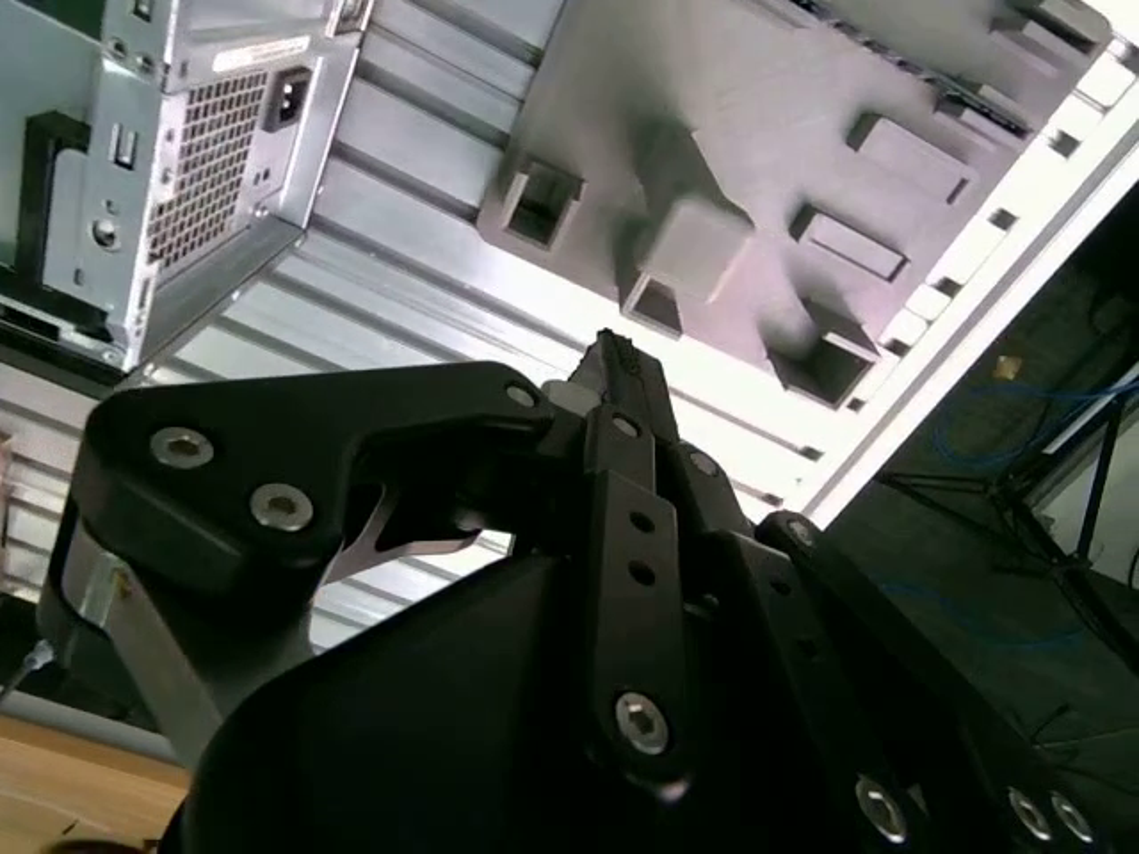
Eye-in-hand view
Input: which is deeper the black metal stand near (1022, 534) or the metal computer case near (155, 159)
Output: the black metal stand
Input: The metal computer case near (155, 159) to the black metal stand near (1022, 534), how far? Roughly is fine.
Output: ~136cm
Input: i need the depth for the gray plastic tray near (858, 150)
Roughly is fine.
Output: ~32cm
